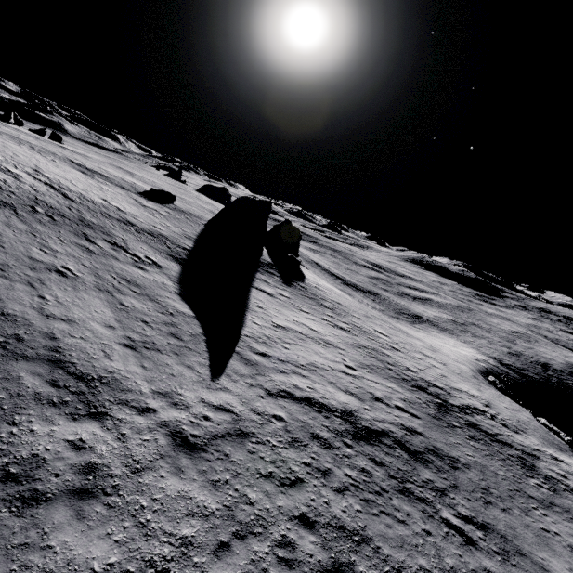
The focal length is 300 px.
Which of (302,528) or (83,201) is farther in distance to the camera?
(83,201)

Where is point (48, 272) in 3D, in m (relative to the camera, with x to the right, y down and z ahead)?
(-9.68, -0.55, 12.14)

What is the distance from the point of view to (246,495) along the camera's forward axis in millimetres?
7524

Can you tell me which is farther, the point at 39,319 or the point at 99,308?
the point at 99,308

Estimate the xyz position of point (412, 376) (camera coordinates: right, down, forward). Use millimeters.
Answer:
(8550, 6118, 20020)

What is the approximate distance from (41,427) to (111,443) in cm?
158

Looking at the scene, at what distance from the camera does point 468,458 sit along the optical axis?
13.6m

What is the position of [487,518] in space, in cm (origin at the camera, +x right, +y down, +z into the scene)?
(708, 820, 1041)

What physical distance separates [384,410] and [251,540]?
371 inches

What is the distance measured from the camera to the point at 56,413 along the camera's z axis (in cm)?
742

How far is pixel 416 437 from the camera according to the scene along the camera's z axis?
13287mm

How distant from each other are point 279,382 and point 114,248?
12.5m

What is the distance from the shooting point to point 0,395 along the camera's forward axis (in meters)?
7.14

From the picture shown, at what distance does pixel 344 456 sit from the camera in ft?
33.6

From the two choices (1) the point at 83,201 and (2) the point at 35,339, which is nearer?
(2) the point at 35,339

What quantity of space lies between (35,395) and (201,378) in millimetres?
4774

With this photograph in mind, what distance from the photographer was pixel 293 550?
6.78 meters

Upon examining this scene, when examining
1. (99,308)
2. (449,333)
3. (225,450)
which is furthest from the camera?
(449,333)

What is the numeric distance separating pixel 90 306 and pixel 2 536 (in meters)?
7.94

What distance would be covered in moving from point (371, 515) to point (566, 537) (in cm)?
928

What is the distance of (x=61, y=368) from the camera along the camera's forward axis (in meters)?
8.58

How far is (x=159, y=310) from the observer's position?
13820mm

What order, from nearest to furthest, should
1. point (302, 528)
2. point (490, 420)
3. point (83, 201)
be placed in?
point (302, 528) → point (490, 420) → point (83, 201)
